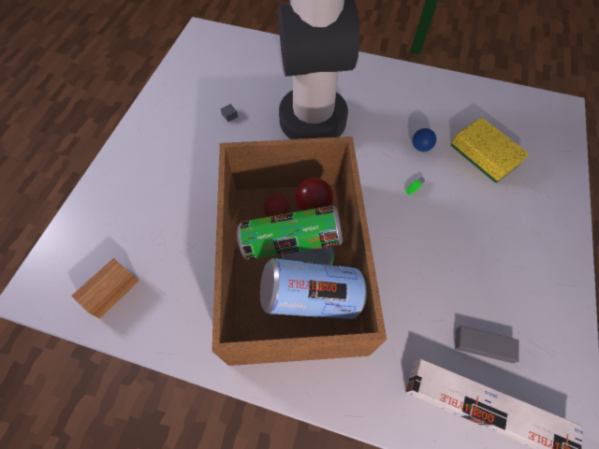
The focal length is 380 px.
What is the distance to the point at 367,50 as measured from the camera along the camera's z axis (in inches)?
81.44

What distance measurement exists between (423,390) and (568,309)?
27.7 cm

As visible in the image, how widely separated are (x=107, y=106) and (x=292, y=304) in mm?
1831

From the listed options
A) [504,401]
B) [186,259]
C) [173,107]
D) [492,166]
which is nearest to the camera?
[504,401]

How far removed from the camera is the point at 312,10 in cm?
52.5

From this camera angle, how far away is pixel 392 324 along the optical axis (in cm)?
56.7

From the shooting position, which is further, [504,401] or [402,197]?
[402,197]

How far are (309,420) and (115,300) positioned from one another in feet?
1.084

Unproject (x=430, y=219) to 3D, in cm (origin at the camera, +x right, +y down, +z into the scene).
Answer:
(22.3, -0.9, 65.0)

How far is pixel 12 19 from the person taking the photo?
2173 mm

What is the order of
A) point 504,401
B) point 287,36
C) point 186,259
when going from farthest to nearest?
point 186,259 → point 287,36 → point 504,401

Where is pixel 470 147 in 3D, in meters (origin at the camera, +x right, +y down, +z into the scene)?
(0.306, -0.138, 0.685)

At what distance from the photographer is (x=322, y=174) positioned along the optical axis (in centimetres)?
64.7

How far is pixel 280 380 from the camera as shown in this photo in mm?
530

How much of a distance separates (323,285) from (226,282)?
13.9 cm

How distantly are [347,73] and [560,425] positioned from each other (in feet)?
2.290

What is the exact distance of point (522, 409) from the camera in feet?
1.577

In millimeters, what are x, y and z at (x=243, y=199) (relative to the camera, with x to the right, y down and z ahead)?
(-96, -43, 662)

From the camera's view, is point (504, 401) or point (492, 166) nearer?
point (504, 401)

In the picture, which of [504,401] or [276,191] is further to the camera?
[276,191]

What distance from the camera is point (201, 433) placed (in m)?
1.220

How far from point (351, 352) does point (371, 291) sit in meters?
0.094

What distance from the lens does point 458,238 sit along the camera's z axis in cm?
63.3
